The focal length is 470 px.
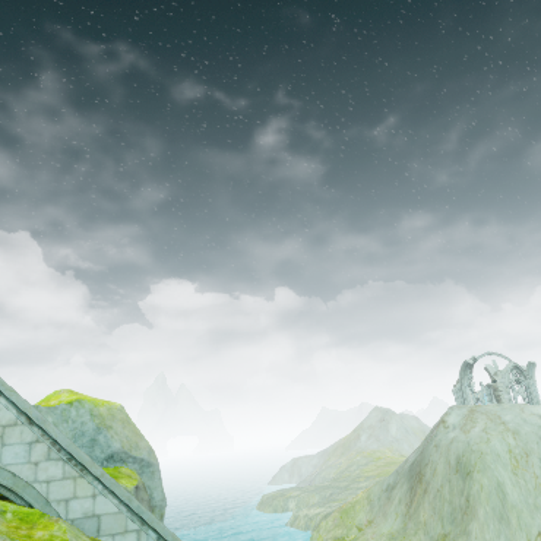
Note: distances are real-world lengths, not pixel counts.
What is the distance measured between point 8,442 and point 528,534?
26429mm

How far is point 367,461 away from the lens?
207 feet

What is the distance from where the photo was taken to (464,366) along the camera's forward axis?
57.9 metres

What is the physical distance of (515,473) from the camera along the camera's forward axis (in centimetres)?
2595

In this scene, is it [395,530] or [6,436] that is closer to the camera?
[6,436]

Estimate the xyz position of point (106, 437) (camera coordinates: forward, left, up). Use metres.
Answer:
(12.92, 4.58, -4.75)

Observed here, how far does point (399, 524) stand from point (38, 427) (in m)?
28.3

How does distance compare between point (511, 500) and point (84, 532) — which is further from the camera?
point (511, 500)

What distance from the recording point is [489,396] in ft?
196

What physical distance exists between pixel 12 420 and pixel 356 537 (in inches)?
1186

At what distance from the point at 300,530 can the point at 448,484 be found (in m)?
17.7

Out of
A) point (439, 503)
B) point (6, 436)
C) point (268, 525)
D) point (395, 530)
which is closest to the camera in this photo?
point (6, 436)

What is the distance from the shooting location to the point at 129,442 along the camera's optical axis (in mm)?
13608

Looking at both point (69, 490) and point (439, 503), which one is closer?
point (69, 490)

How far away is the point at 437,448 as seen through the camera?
29.8 m

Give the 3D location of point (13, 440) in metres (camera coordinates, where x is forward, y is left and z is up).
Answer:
(9.09, 5.02, -3.39)

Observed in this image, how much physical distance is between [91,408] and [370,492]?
2836 centimetres

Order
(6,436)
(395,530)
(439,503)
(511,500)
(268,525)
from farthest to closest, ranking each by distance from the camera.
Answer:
1. (268,525)
2. (395,530)
3. (439,503)
4. (511,500)
5. (6,436)

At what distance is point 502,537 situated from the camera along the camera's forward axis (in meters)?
24.2

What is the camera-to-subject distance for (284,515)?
50722 mm

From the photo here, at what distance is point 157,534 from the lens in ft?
30.9

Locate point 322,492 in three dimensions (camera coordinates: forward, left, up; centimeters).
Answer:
(5134, -595, -2534)

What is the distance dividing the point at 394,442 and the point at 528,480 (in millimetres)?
52558
